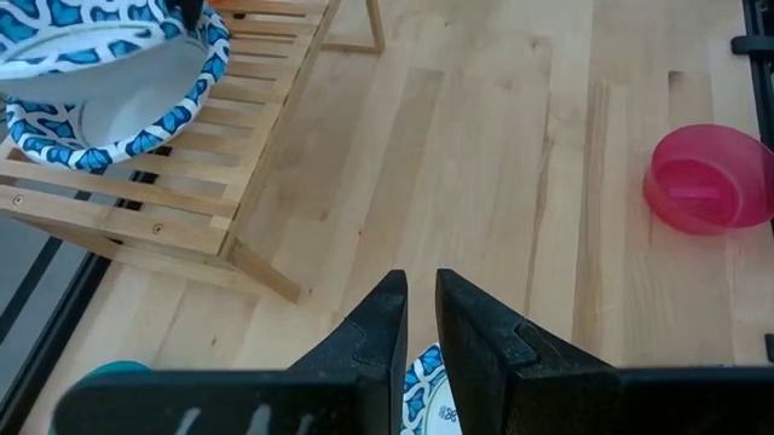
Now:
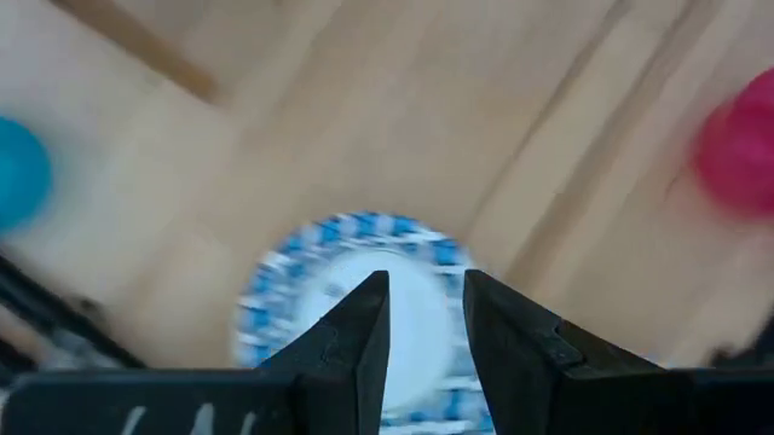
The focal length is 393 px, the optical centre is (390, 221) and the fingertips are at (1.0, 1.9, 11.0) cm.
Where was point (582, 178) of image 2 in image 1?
[587, 252]
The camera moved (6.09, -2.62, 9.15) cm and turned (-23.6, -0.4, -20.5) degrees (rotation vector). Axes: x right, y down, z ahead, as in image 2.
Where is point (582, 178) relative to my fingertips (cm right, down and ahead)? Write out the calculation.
Match in image 1: (587, 252)
Lens distortion: small, but there's too little parallax to triangulate reliably
Estimated depth ≈ 31.0 cm
Right of the camera ≈ 15.3 cm
Down from the camera ≈ -3.4 cm
Offset = (right, down, depth) − fingertips = (15.3, -3.4, 31.0) − (1.0, 1.9, 11.0) = (14.3, -5.3, 20.0) cm
If I closed now, would that point be between the fingertips? no
